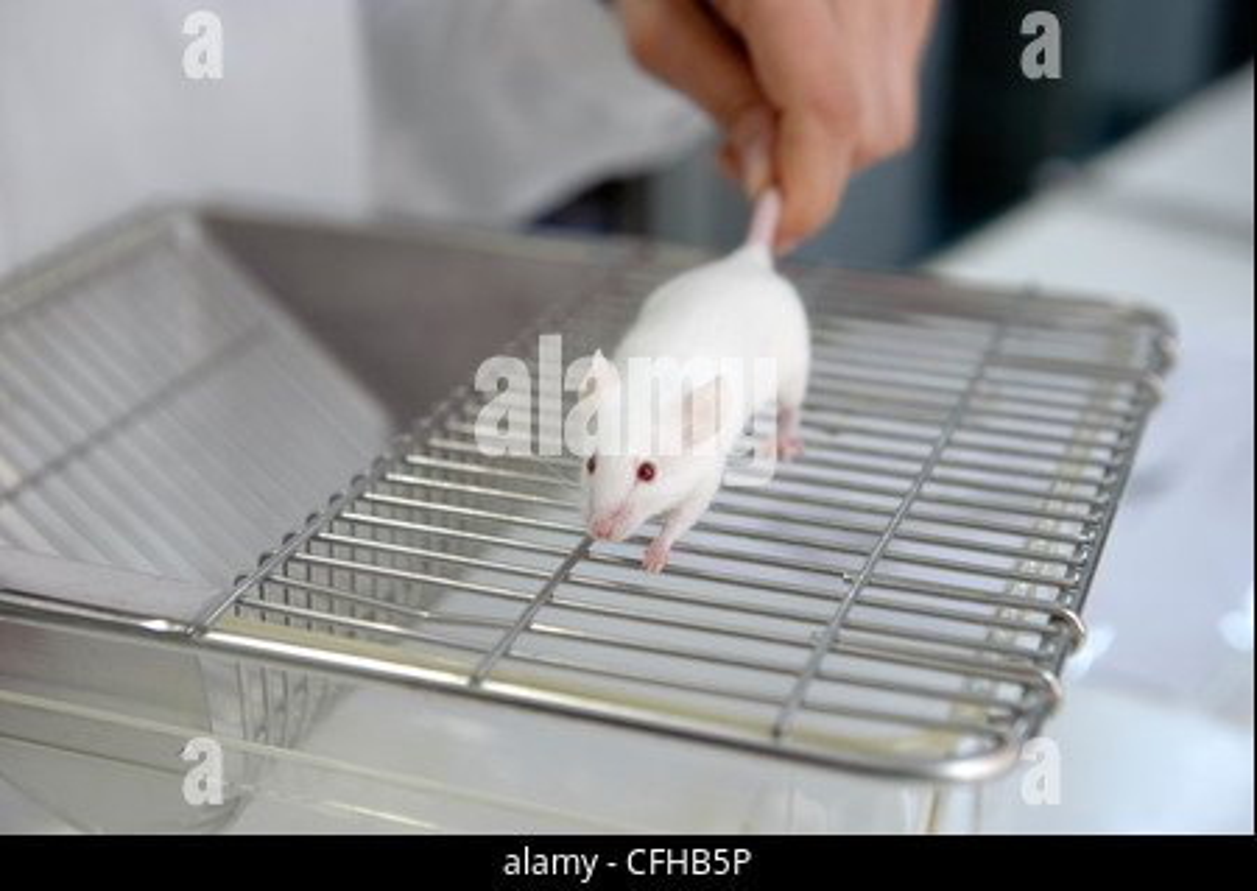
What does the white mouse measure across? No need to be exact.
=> Around 3 cm, I'd say.
